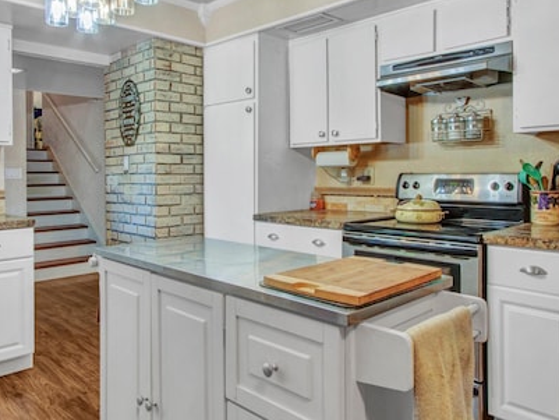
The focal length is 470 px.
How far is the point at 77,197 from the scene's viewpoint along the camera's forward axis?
21.6 ft

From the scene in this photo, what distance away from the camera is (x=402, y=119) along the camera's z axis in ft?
10.4

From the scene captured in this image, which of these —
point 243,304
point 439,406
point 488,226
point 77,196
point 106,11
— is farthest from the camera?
point 77,196

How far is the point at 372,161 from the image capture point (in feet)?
11.3

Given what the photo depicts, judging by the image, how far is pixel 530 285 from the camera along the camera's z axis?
2.10 m

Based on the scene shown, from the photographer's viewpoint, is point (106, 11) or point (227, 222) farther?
point (227, 222)

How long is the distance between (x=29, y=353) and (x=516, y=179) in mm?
3157

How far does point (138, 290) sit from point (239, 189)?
6.46 feet

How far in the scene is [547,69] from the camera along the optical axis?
2281 mm

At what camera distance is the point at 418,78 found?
2.70 m

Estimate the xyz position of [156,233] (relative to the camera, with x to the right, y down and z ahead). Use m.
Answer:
(-0.93, 0.17, 3.64)

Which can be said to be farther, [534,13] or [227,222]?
[227,222]

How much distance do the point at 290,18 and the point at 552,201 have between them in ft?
6.28

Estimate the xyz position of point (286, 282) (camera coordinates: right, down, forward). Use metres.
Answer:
(0.02, 0.18, 1.22)

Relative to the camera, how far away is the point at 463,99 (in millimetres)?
2889

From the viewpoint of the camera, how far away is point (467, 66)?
245cm

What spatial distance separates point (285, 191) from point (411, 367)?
105 inches

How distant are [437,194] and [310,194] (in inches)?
45.1

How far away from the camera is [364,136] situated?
3.11 metres

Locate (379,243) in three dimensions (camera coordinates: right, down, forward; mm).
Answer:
(550, 177, 2615)

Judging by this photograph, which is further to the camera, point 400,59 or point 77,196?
point 77,196

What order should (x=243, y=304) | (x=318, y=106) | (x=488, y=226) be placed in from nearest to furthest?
(x=243, y=304) < (x=488, y=226) < (x=318, y=106)

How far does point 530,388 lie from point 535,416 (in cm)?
12
